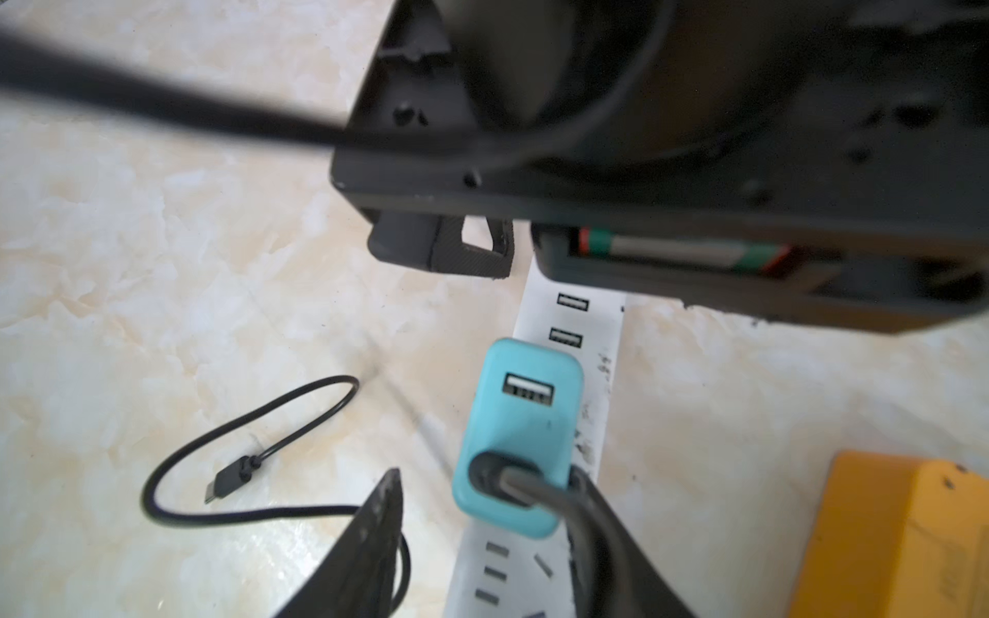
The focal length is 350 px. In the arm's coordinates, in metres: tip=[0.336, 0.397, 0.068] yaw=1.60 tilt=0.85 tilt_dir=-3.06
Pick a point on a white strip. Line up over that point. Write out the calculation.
White strip: pixel (533, 590)
Where the gripper would land: (492, 478)
Error right in the picture ≈ 0.014 m
Error up in the picture ≈ -0.028 m
Picture right, in the arm's axes = (cos(yaw), sin(yaw)) = (cos(1.60), sin(1.60)) = (-0.029, 1.000)
Picture up, in the arm's axes = (-sin(yaw), cos(yaw)) = (-1.000, -0.029)
Move = error right × picture right + error up × picture up = 0.014 × (-0.029, 1.000) + (-0.028) × (-1.000, -0.029) = (0.028, 0.015) m
Goal = tip + move = (0.336, 0.397) + (0.028, 0.015) = (0.364, 0.412) m
Distance to move = √(0.028² + 0.015²) = 0.032 m
Already lined up (within 0.02 m)? 0.032 ≥ 0.02, so no
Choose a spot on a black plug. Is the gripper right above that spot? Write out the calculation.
Black plug: pixel (232, 479)
Where the gripper would land: (492, 478)
Error right in the picture ≈ -0.111 m
Error up in the picture ≈ -0.002 m
Picture right, in the arm's axes = (cos(yaw), sin(yaw)) = (cos(1.60), sin(1.60)) = (-0.029, 1.000)
Picture up, in the arm's axes = (-sin(yaw), cos(yaw)) = (-1.000, -0.029)
Move = error right × picture right + error up × picture up = -0.111 × (-0.029, 1.000) + (-0.002) × (-1.000, -0.029) = (0.005, -0.111) m
Goal = tip + move = (0.336, 0.397) + (0.005, -0.111) = (0.341, 0.286) m
Distance to move = √(0.005² + (-0.111)²) = 0.111 m
Lined up (within 0.02 m)? 0.111 ≥ 0.02, so no
